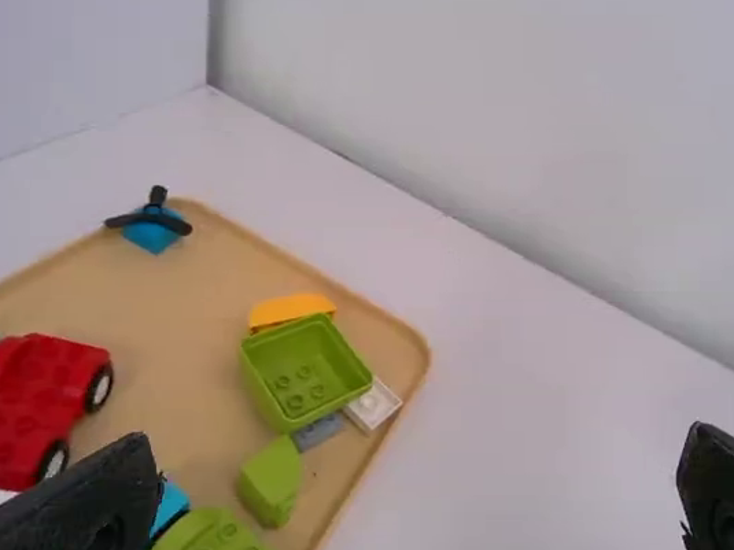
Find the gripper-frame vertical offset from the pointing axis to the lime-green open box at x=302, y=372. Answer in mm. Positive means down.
144

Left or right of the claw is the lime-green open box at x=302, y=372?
left

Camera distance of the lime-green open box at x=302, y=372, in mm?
347

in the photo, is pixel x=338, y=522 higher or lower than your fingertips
lower

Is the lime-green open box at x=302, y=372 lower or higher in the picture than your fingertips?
higher

